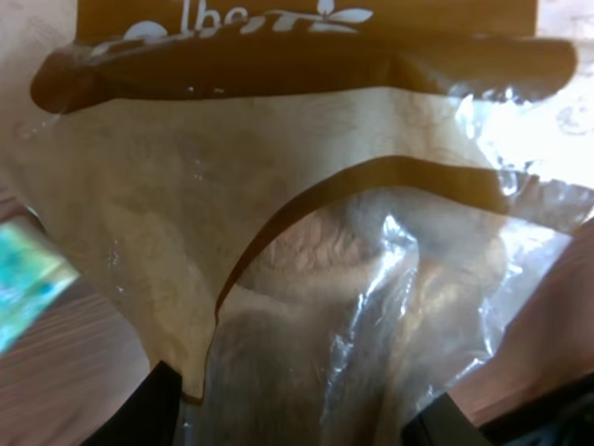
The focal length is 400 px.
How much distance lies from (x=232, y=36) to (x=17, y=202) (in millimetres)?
162

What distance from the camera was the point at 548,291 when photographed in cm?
38.9

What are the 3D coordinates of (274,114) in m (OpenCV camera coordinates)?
(-0.013, -0.061, 0.227)

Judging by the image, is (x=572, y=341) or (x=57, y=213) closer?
(x=57, y=213)

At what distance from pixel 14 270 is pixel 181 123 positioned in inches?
4.96

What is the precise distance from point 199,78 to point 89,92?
0.064 metres

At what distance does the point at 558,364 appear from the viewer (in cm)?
42.4

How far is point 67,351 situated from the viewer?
265 millimetres

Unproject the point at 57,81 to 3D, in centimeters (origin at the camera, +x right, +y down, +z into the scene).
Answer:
(-13.6, -8.1, 21.8)

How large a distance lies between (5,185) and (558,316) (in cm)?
47.3

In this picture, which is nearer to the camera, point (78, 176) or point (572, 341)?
point (78, 176)

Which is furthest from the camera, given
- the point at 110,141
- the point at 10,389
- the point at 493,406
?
the point at 493,406

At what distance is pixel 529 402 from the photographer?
0.421 meters

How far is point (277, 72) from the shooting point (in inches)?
9.15

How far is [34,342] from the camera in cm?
25.6

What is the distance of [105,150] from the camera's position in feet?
0.721

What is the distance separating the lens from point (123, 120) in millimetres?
221

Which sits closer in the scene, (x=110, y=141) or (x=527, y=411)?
(x=110, y=141)

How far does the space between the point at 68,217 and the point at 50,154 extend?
3.8 centimetres

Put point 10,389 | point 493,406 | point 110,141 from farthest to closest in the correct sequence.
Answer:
point 493,406, point 10,389, point 110,141

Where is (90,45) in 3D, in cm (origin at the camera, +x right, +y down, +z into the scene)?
(-11.6, -10.0, 21.7)

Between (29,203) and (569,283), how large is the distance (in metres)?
0.452

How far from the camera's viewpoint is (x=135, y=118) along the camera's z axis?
0.728 feet
